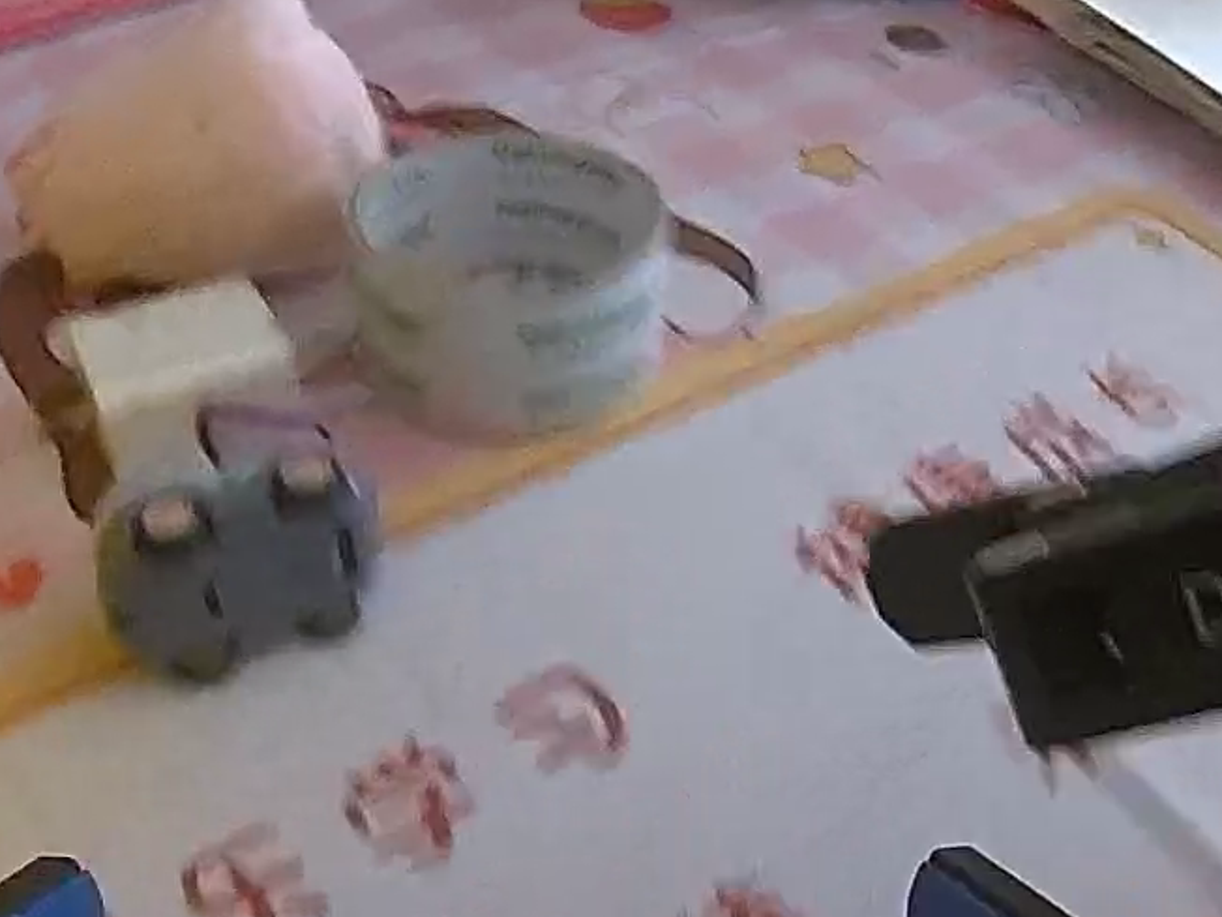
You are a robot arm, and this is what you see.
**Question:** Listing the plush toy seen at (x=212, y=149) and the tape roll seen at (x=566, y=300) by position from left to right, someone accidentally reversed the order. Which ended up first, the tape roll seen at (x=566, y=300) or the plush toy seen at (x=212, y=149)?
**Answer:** the tape roll

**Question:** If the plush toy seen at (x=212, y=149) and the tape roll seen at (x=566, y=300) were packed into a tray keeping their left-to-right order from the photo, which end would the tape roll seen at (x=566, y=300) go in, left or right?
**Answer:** right

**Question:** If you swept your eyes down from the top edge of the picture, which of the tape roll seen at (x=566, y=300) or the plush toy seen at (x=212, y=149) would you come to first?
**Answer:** the plush toy

